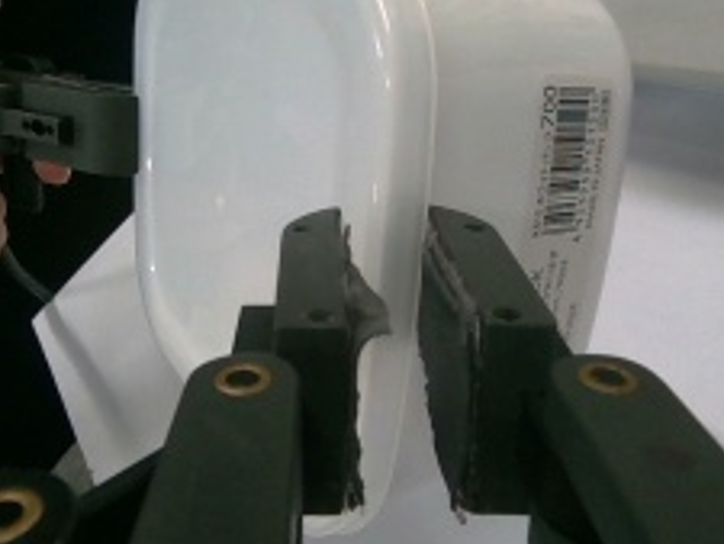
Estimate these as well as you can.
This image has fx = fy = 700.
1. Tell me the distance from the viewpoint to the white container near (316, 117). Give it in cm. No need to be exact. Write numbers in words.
Thirteen centimetres
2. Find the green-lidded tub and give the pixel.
Not in the image
